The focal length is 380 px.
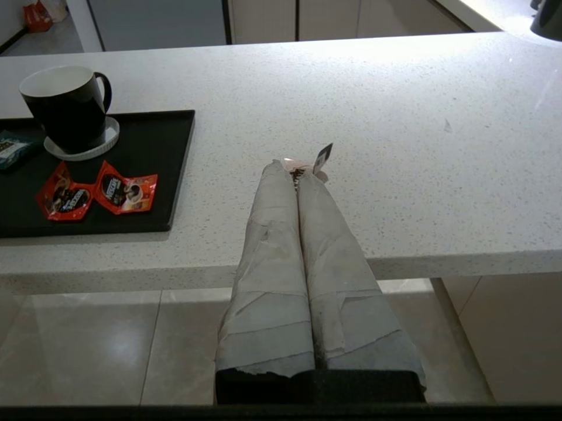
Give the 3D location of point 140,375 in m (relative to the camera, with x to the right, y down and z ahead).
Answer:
(-0.443, 0.522, 1.161)

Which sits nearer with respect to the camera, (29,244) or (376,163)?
(29,244)

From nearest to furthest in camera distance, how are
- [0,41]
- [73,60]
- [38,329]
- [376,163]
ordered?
1. [376,163]
2. [73,60]
3. [38,329]
4. [0,41]

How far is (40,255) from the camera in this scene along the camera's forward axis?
1.244 ft

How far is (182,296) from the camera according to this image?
1.35 meters

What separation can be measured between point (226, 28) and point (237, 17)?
7.4 cm

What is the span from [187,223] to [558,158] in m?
0.47

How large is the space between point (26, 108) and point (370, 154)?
1.864 ft

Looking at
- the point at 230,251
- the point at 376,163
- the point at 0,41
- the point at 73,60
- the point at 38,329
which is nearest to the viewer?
the point at 230,251

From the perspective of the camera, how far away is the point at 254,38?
1938 millimetres

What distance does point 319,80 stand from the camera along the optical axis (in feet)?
2.17

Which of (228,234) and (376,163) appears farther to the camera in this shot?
(376,163)

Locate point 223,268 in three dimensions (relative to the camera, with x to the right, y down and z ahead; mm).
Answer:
(-56, 57, 368)

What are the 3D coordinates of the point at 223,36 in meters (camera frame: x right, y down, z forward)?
(-0.294, -0.879, 1.894)

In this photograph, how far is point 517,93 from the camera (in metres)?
0.61

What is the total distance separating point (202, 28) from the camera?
6.081 feet

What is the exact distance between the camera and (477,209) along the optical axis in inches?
16.71

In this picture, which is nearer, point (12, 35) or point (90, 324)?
point (90, 324)

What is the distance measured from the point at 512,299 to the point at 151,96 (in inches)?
37.82

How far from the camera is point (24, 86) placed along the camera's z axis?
452mm

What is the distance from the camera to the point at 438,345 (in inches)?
48.50

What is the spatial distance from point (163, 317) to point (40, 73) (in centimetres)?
99.1

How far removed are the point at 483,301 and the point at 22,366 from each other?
4.732ft
